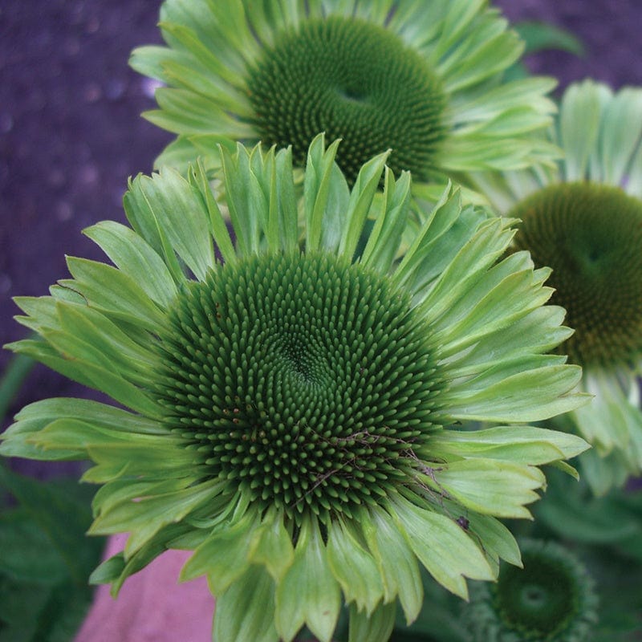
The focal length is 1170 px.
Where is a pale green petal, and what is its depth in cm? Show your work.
Pixel: (508, 444)
Endpoints: (428, 443), (587, 446)
Size in the image = √((587 − 428)² + (446 − 443)²) = 159 px
Actual size ≈ 2.2 cm
Depth = focal length × actual size ÷ size in the image = 1170 × 2.2 ÷ 159 = 16.2 cm
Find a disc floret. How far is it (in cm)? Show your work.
Pixel: (298, 382)
Endpoints: (171, 312), (424, 442)
Size in the image = √((424 − 171)² + (442 − 312)²) = 284 px
Actual size ≈ 4.2 cm
Depth = focal length × actual size ÷ size in the image = 1170 × 4.2 ÷ 284 = 17.3 cm
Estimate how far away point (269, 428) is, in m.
0.17
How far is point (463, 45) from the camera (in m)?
0.22
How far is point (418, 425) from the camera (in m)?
0.17
